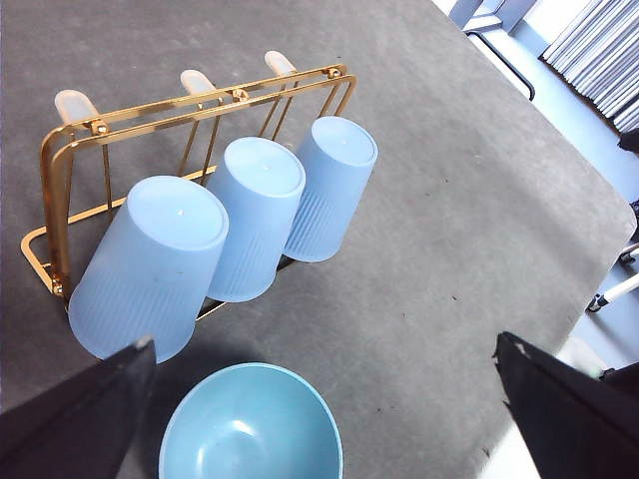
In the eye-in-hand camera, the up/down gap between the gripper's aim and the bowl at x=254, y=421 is 17.9 cm down.
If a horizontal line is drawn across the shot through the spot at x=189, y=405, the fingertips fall above it.
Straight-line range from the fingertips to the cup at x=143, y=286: 16.9 cm.
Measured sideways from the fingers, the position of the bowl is 5.6 cm left.
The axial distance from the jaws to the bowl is 16.9 cm.
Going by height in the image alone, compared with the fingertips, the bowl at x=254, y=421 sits lower.
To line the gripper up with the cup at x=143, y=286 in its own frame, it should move 10.4 cm left and 4.3 cm down.
